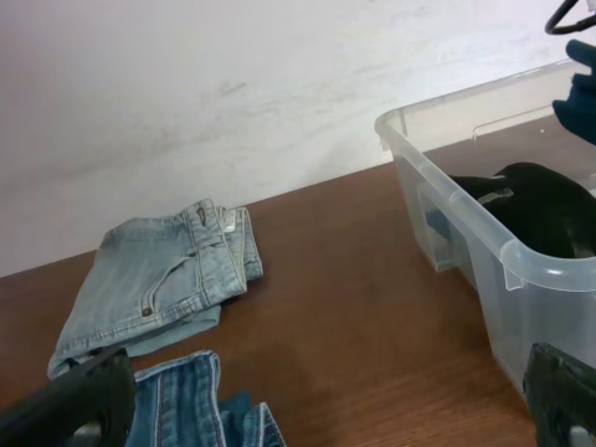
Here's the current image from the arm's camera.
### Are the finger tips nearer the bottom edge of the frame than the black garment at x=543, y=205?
Yes.

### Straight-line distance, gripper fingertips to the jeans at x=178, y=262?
41.6 centimeters in a straight line.

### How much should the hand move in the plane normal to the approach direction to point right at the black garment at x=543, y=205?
You'd move 15.9 centimeters to the right and 4.8 centimeters down.

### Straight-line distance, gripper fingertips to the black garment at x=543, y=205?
26.6 centimeters in a straight line.

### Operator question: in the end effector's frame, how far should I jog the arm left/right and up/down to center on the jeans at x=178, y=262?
The sideways and vertical offset from the gripper's axis to the jeans at x=178, y=262 is 18.1 centimeters to the left and 17.5 centimeters down.

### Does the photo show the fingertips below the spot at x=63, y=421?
No.

